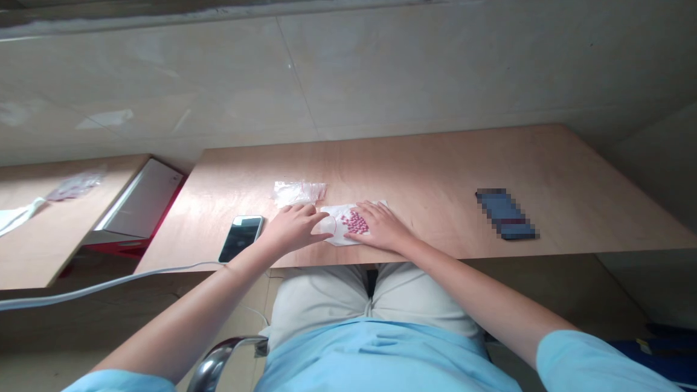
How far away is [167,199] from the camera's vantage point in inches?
30.12

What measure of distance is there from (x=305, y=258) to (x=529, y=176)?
63.8 cm

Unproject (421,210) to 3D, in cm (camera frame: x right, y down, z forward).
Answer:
(18.1, 4.9, 48.0)

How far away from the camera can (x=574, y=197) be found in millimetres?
454

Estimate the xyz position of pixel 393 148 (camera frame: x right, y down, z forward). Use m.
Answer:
(0.144, -0.200, 0.620)

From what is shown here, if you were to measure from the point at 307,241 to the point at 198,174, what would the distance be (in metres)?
0.497

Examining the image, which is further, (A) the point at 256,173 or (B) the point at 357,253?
(A) the point at 256,173

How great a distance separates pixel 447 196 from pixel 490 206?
0.370 ft

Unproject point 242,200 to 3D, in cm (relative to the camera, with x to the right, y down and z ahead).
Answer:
(-28.9, 1.6, 55.5)

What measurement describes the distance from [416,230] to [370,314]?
0.792 feet

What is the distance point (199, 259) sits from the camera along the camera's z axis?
45.9cm

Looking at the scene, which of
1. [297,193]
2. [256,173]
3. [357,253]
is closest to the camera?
[357,253]

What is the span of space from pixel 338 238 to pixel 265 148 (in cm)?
47.7

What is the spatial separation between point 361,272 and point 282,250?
287 millimetres

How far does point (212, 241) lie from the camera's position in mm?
489

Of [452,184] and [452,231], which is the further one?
[452,184]

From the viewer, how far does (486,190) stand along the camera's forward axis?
49.2 cm

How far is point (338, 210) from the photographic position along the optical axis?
50.4 cm

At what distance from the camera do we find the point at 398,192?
0.516 metres

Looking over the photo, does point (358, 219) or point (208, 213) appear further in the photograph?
point (208, 213)

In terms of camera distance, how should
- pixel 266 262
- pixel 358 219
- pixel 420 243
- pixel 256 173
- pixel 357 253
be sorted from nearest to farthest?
pixel 266 262, pixel 420 243, pixel 357 253, pixel 358 219, pixel 256 173

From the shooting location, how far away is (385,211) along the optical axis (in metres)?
0.466

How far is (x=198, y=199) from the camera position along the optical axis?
1.884 ft
